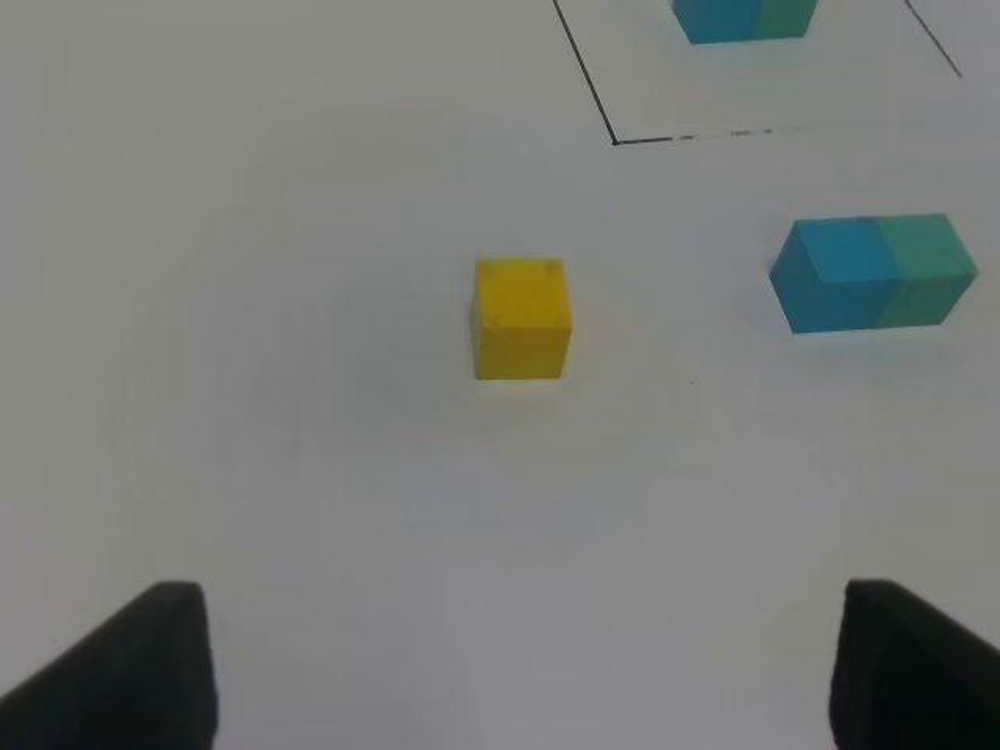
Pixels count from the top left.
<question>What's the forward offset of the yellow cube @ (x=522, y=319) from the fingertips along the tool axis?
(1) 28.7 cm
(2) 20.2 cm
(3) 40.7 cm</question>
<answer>1</answer>
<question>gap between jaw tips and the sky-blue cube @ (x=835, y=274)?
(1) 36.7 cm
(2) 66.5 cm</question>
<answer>1</answer>
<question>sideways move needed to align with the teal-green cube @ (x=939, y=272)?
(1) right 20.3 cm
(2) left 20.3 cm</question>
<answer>1</answer>
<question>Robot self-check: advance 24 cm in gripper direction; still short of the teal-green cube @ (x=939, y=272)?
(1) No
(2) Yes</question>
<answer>2</answer>
